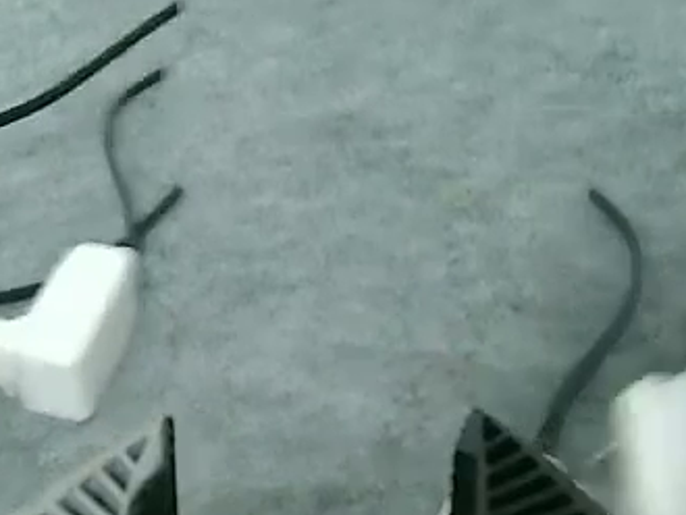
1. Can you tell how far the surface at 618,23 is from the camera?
418 mm.
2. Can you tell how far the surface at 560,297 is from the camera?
303 mm.
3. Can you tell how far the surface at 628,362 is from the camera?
285 mm.
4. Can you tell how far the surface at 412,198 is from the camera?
339 mm.
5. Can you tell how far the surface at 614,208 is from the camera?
331 mm.
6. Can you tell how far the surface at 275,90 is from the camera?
385 mm.
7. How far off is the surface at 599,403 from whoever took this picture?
274 mm.
